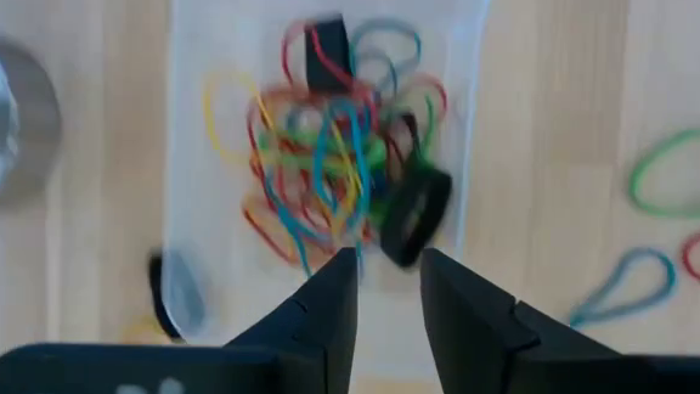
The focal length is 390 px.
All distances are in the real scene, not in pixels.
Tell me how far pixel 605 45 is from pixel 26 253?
41.1cm

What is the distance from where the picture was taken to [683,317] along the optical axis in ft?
0.743

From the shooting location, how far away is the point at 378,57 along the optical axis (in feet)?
0.790

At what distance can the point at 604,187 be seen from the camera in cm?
23.0

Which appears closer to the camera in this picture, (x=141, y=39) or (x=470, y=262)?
(x=470, y=262)

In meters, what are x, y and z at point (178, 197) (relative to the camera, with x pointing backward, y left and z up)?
(-0.265, 0.118, 0.000)

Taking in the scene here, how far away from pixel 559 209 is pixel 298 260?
6.36 inches

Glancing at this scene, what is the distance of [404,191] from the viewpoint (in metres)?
0.210

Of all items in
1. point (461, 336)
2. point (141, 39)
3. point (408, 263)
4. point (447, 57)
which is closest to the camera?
point (461, 336)

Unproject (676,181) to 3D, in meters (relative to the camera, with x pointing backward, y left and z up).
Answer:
(-0.224, -0.184, 0.009)

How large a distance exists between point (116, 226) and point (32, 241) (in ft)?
0.234

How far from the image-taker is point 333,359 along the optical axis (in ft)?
0.209

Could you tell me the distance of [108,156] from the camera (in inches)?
10.66

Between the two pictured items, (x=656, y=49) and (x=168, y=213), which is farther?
(x=168, y=213)

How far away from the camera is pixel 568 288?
0.769 ft

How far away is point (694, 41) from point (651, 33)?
22mm

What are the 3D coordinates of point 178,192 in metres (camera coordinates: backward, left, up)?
(-0.265, 0.118, 0.003)

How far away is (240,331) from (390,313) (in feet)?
0.336

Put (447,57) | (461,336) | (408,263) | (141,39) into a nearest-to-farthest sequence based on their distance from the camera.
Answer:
(461,336) → (408,263) → (447,57) → (141,39)

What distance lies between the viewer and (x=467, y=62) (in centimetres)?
23.6

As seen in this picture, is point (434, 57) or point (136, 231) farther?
point (136, 231)

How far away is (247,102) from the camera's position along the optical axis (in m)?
0.255

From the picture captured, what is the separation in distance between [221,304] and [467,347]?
225 millimetres
